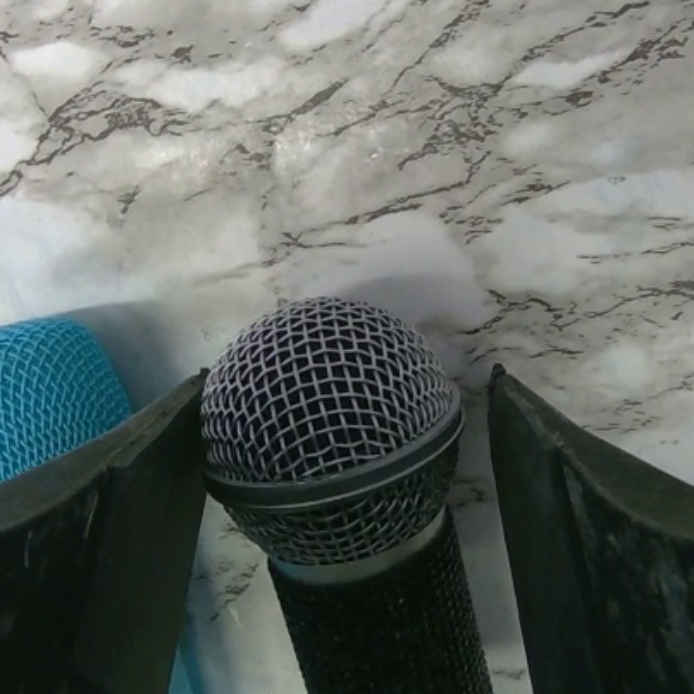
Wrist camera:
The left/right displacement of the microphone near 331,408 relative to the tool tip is 2 mm left.
